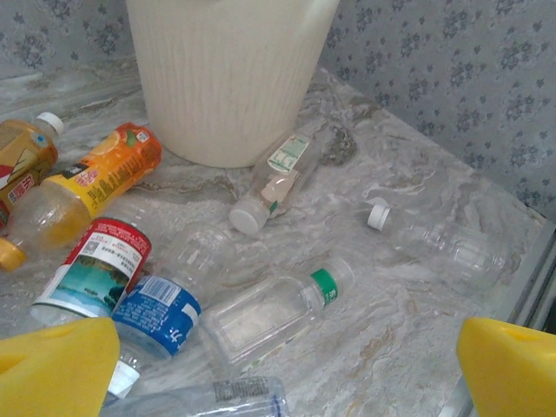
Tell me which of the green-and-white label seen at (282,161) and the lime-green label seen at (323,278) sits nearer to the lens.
The lime-green label.
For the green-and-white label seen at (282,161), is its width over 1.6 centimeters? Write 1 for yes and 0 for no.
1
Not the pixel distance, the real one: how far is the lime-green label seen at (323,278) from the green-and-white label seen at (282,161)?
About 15.8 centimeters.
